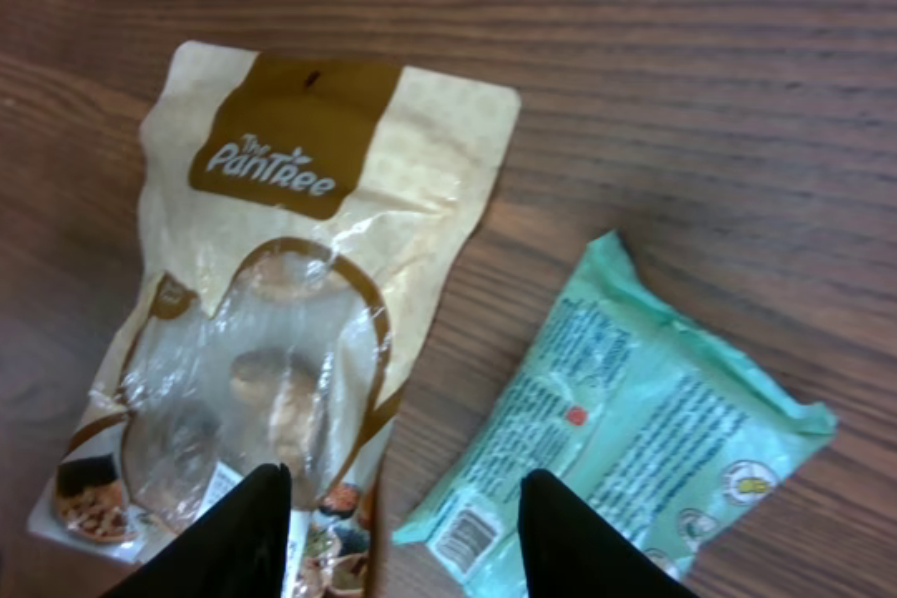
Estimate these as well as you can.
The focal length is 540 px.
Operator check: the mint-green packet at (640, 409) left or right of TCP?
right
